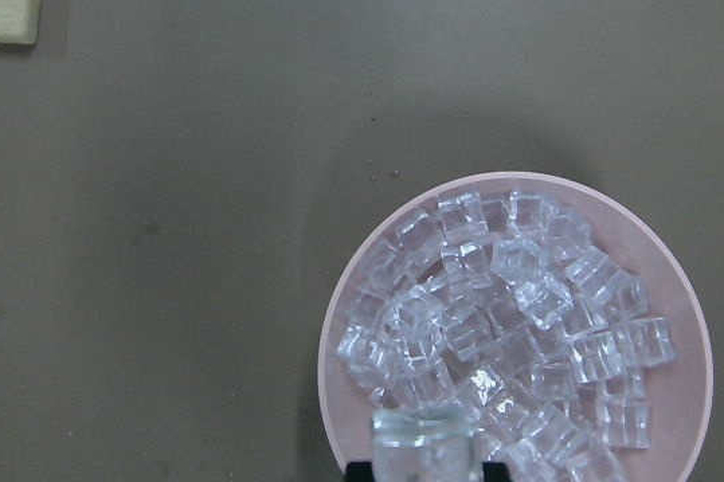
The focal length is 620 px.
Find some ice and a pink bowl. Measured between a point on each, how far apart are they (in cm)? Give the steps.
Ice: at (642, 337), depth ≈ 34.1 cm
Pink bowl: at (677, 387), depth ≈ 32.7 cm
Gap across the image ≈ 2.5 cm
Depth gap = 34.1 − 32.7 = 1.4 cm
Straight-line distance = √(gap across the image² + depth gap²) = √(2.5² + 1.4²) = 2.9 cm
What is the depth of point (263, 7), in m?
0.42
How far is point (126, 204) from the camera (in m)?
0.41
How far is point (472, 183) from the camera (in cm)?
32.1
